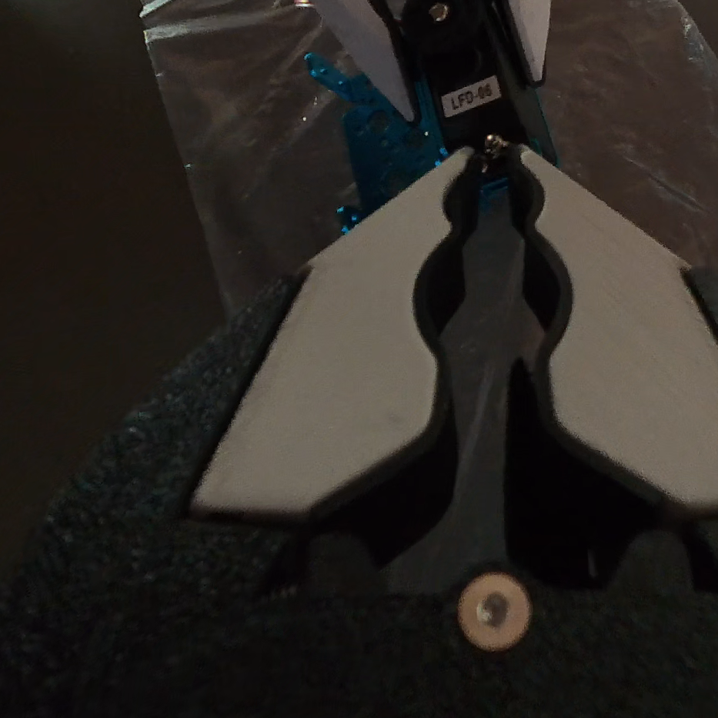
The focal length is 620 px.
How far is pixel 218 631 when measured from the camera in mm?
61

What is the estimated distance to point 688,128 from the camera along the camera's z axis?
0.166m

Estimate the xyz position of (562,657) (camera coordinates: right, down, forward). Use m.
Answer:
(0.017, 0.022, 0.053)

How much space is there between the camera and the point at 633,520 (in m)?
0.066

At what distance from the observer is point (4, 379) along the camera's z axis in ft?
0.725

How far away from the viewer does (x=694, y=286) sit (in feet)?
0.271

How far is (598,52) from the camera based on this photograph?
178 millimetres

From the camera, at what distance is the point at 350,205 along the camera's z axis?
0.631ft

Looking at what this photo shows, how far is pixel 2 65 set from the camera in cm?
24.6

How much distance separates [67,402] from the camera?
21.3cm
